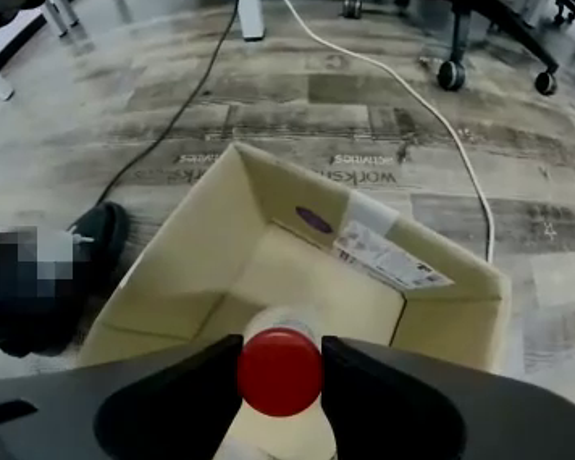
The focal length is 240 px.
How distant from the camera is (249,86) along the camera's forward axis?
0.472 metres

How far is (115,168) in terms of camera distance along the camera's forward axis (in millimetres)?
420

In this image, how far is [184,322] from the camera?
0.269 m

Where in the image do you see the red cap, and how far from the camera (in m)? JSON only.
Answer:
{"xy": [280, 372], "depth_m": 0.087}

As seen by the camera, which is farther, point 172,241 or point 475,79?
point 475,79

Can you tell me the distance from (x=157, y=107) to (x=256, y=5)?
13.66 inches

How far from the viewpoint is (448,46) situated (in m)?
0.507

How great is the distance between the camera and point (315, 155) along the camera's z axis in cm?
39.9

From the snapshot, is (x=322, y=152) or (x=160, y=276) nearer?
(x=160, y=276)

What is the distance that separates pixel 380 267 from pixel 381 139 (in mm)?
252

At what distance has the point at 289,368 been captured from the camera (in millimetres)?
88

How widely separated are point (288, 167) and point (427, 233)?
0.429 feet

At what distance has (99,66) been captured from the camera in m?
0.573

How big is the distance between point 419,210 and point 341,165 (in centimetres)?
14.5

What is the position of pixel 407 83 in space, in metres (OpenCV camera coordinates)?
(0.268, -0.323, 0.453)

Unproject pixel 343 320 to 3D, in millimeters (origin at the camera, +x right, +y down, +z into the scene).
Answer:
(70, 116, 298)

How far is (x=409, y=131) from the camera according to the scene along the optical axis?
406 millimetres
